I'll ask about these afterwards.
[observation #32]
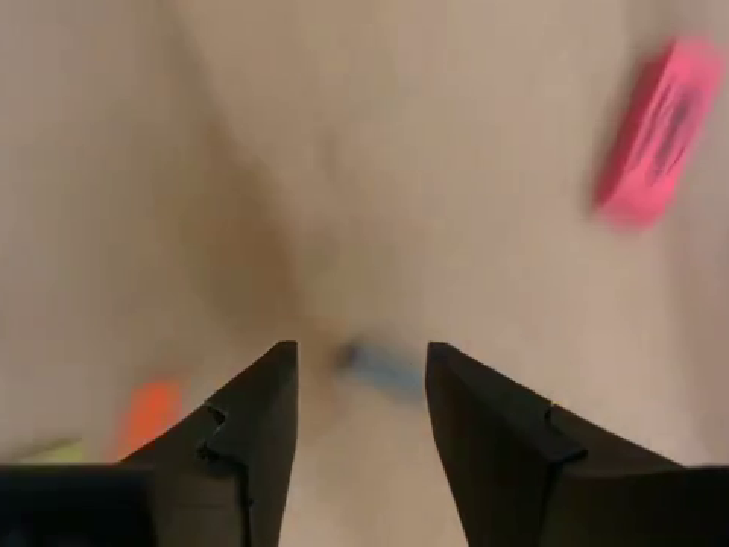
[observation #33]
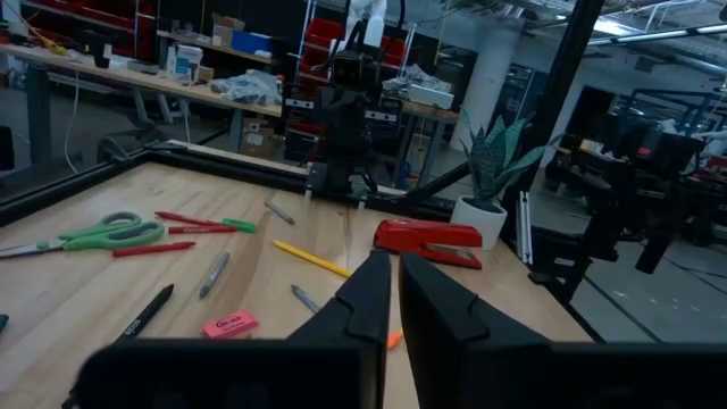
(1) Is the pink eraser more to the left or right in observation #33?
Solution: Left.
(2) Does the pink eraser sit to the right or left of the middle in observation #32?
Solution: Right.
